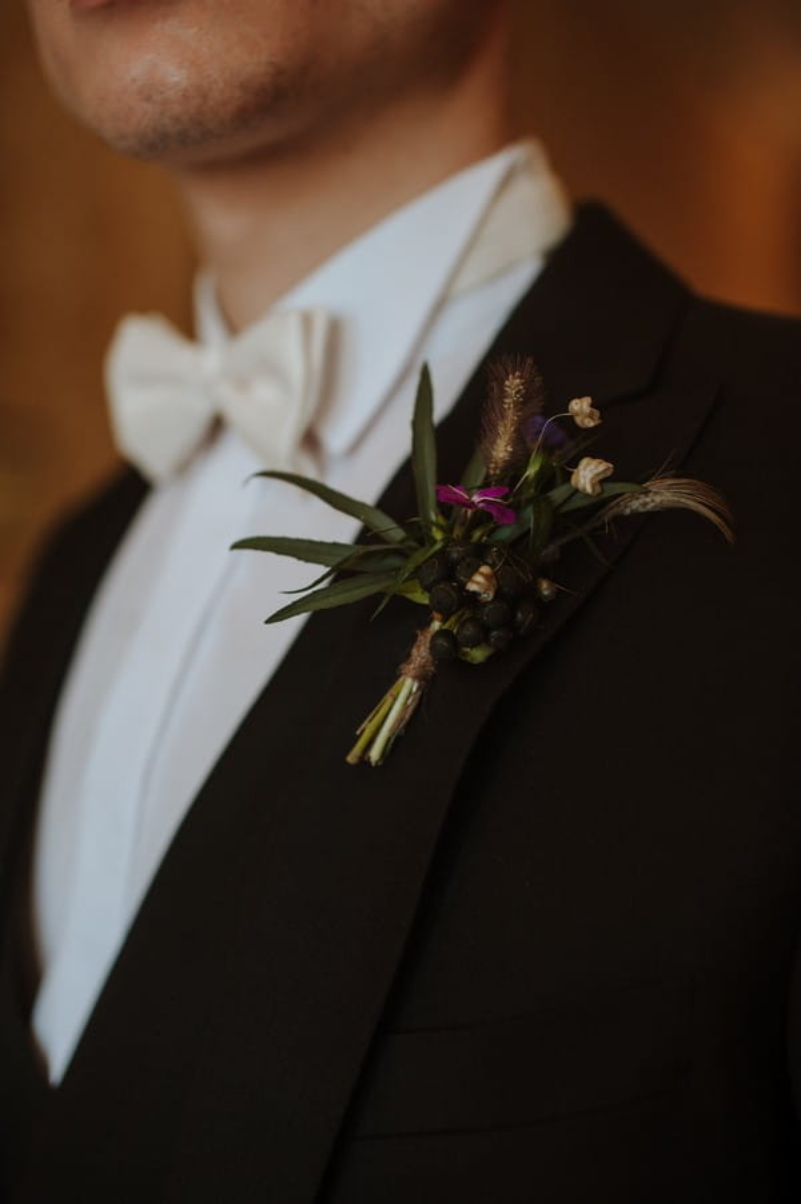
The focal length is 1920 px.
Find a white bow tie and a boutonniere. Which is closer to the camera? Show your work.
White bow tie: pixel (212, 387), depth ≈ 74.4 cm
Boutonniere: pixel (478, 534), depth ≈ 58.6 cm
Depths: 58.6 < 74.4
Closer to the camera: boutonniere
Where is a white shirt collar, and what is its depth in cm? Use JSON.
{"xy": [387, 290], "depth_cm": 70.9}
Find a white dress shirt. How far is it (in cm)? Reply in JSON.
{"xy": [219, 597], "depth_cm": 71.1}
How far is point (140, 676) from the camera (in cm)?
71.7
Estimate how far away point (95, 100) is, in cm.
69.2
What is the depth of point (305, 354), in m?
0.700
